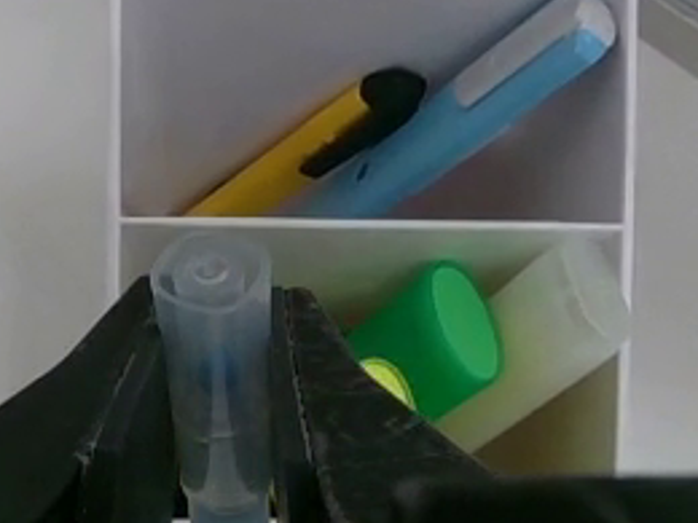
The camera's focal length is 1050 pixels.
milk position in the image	Not in view.
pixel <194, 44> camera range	21.4 cm.
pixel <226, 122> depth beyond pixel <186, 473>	11.0 cm.
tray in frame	Yes.
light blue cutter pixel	<497, 92>
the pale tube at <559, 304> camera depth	19.9 cm.
